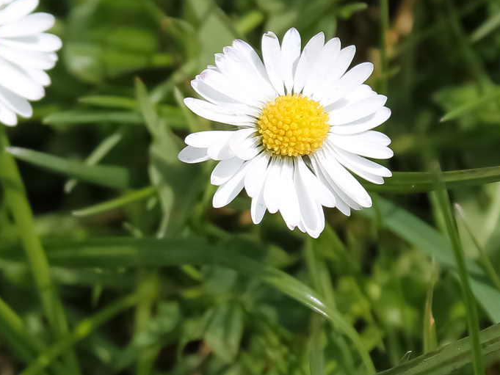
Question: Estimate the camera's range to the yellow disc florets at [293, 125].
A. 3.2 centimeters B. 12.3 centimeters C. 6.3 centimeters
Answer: B

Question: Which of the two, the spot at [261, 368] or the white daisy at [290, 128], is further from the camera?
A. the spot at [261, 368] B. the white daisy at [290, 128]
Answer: A

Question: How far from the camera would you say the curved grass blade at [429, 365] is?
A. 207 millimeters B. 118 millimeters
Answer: B

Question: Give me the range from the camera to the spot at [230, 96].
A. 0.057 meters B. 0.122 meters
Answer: B

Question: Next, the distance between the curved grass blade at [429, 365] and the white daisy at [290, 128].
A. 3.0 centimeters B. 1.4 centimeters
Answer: A

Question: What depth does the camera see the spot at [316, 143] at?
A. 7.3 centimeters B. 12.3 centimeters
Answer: B

